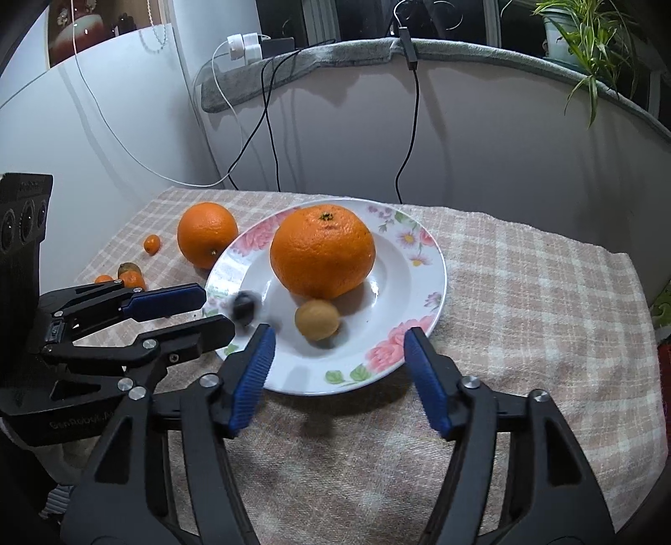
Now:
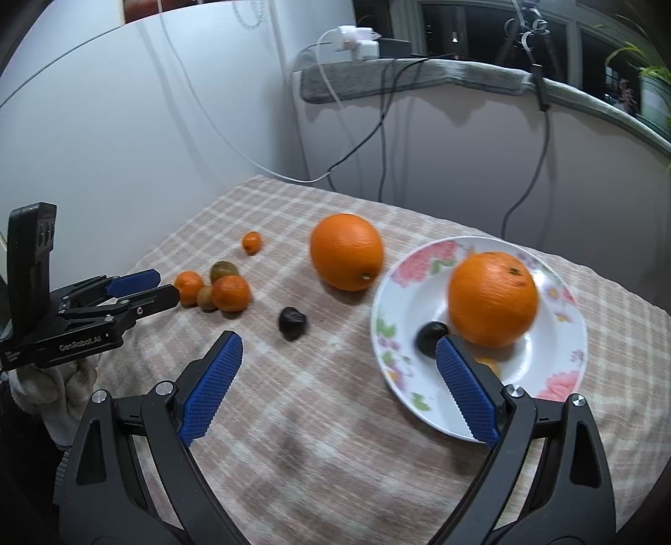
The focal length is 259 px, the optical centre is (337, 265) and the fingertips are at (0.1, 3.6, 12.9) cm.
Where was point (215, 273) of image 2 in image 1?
[120, 273]
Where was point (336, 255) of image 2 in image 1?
[191, 237]
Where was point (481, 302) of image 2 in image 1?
[286, 251]
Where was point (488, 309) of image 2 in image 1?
[295, 257]
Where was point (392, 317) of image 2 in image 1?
[227, 281]
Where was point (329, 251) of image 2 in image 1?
[187, 236]
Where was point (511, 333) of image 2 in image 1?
[341, 281]
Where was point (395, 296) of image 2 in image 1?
[233, 264]
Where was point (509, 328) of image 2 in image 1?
[335, 276]
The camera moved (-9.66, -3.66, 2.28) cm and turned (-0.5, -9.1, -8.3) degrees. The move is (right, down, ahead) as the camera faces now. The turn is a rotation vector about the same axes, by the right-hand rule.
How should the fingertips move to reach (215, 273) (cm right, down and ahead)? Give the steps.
Same point in image 1: (120, 273)
Lens distortion: too large to triangulate
Estimated depth ≈ 25.2 cm
Right of the camera ≈ -12.9 cm
Down from the camera ≈ 0.9 cm
Offset = (right, down, depth) − fingertips = (-12.9, 0.9, 25.2) − (0.1, 3.6, 12.9) = (-13.0, -2.7, 12.3) cm
Between the fingers? no
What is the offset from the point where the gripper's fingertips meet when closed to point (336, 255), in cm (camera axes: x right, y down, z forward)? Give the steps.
Same point in image 1: (191, 237)
Lens distortion: too large to triangulate
Estimated depth ≈ 20.9 cm
Right of the camera = (x − centre x) × depth ÷ focal length = (336 − 337) × 20.9 ÷ 259 = -0.1 cm
Down from the camera = (y − centre y) × depth ÷ focal length = (255 − 265) × 20.9 ÷ 259 = -0.8 cm
Offset = (right, down, depth) − fingertips = (-0.1, -0.8, 20.9) − (0.1, 3.6, 12.9) = (-0.2, -4.4, 8.0) cm
Between the fingers? no
